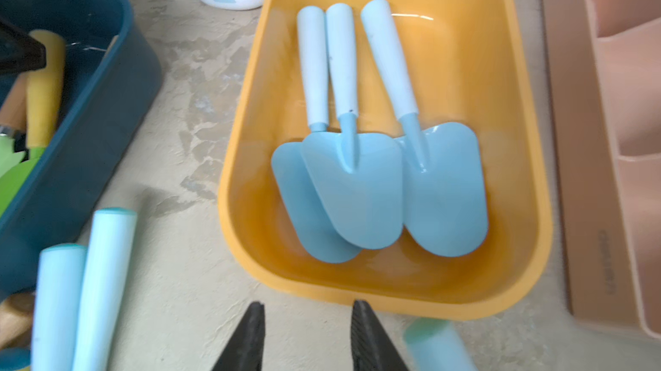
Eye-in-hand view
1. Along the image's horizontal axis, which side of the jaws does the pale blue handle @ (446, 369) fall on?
right
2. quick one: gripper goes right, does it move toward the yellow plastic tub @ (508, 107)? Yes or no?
yes
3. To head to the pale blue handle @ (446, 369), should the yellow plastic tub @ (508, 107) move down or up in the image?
down
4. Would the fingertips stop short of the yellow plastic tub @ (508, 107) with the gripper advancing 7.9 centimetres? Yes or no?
yes
